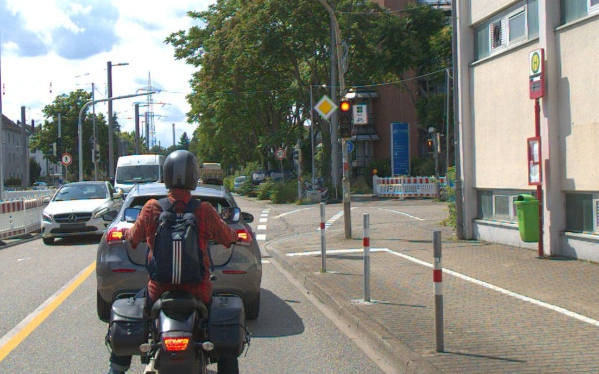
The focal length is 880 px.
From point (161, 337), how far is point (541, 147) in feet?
34.0

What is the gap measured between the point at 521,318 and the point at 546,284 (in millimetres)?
2795

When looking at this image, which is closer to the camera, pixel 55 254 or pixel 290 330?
pixel 290 330

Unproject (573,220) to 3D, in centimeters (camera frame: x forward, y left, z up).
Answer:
(1436, -433, -51)

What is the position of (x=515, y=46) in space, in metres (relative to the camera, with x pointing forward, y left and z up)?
(16.16, -3.88, 2.41)

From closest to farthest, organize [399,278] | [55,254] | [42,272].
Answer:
1. [399,278]
2. [42,272]
3. [55,254]

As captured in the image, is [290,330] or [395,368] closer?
[395,368]

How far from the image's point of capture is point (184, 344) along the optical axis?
193 inches

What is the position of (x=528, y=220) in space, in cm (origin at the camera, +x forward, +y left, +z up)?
(1439, -364, -50)

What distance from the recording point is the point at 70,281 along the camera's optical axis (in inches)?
501

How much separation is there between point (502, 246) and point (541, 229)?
204cm

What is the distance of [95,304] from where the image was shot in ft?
33.9

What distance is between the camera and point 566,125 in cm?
1428

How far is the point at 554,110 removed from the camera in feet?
47.5

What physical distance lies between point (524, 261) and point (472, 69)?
6016 mm

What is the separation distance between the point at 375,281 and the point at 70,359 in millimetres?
5715

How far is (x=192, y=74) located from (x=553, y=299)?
192 ft

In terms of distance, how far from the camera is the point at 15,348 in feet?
26.1

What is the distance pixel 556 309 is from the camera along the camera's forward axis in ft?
30.4

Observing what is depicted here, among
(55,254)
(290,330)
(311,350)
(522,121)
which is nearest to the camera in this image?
(311,350)

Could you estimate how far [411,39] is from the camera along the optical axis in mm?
49213

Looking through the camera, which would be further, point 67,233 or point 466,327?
point 67,233

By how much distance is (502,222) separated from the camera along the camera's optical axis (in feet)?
56.6
